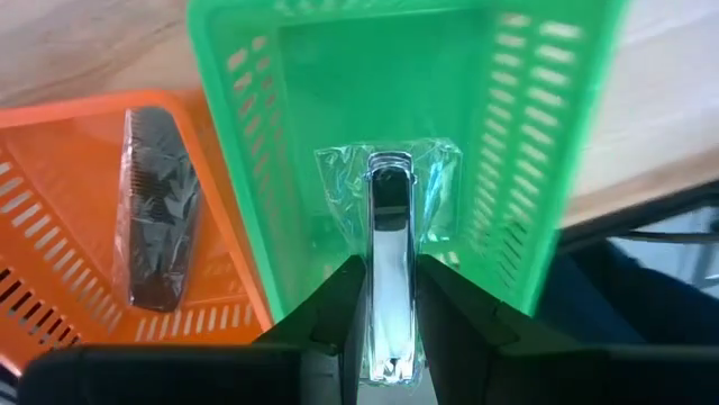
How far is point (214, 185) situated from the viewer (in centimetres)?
11.3

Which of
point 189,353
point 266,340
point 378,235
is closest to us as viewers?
point 189,353

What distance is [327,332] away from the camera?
0.200 feet

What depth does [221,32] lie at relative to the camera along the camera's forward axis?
9.6cm

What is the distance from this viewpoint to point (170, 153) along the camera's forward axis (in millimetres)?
159

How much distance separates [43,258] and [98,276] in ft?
0.102

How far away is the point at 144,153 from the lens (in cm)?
15.8

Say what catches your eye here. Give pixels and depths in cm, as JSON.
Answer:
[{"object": "green basket", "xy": [511, 169], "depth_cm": 15.0}, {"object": "orange basket", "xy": [67, 146], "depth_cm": 15.6}, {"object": "wrapped silvery clipper", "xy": [389, 235], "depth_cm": 10.2}, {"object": "dark comb", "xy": [152, 208], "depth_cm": 17.3}]

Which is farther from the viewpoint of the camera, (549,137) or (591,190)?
(591,190)

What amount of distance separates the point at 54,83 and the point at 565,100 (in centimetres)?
19.0

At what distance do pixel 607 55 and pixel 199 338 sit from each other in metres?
0.220

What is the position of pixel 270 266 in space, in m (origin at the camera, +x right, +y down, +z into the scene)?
(-0.034, 0.022, 0.134)

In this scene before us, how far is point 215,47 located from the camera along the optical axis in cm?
9.3

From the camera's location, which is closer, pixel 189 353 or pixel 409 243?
pixel 189 353

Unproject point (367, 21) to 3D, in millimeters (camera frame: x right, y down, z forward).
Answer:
(2, -72, 141)

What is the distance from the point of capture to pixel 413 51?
5.88 inches

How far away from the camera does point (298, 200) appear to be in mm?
177

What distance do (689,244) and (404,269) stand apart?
0.673 feet
